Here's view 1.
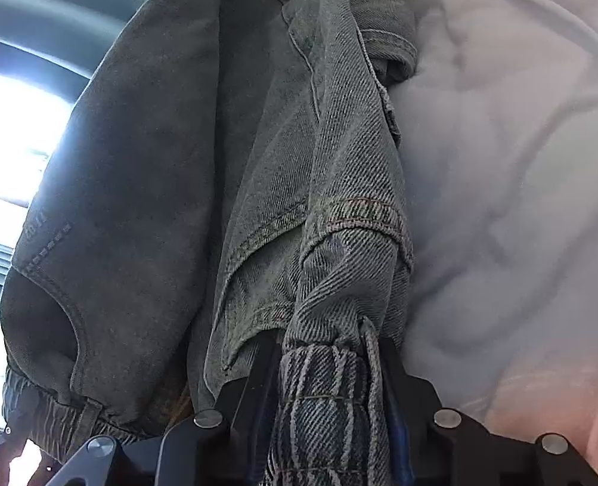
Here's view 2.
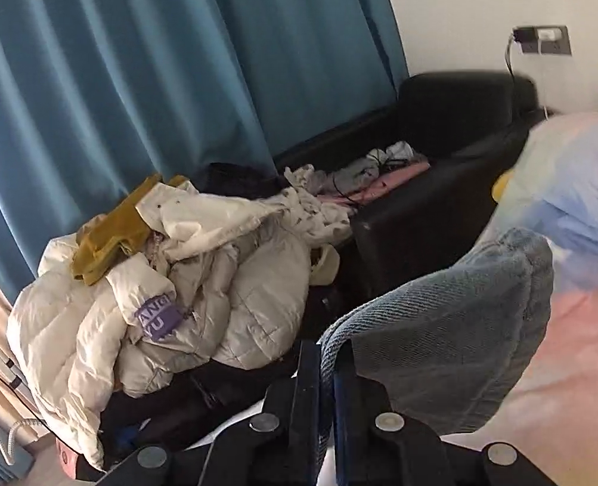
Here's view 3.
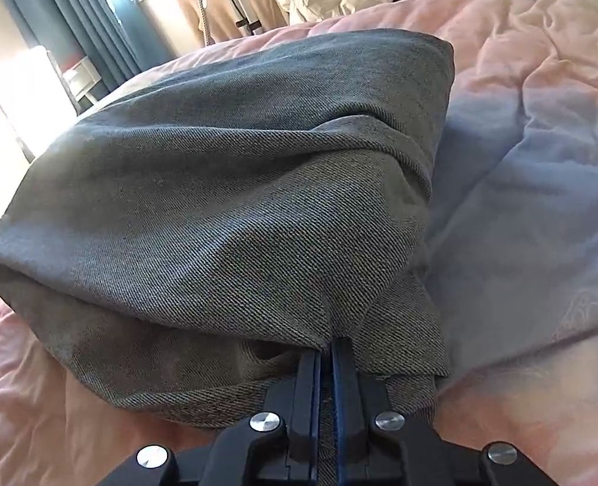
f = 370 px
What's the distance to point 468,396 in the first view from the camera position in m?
Around 0.120 m
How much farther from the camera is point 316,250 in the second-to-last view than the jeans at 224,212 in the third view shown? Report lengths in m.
0.748 m
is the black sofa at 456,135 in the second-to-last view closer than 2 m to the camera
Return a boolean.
True
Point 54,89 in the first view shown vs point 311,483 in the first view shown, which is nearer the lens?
Point 311,483 in the first view shown
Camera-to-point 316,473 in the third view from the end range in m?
Around 0.078 m
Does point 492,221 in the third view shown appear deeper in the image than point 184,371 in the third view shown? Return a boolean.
True
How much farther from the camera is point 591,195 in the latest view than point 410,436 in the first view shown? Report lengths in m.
0.088 m
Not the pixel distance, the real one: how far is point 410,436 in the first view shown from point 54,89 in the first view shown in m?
Around 1.607 m
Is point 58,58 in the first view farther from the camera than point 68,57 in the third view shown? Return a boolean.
False
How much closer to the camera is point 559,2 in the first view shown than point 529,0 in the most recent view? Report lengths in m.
0.176 m
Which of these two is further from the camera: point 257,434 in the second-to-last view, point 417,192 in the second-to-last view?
Point 417,192 in the second-to-last view
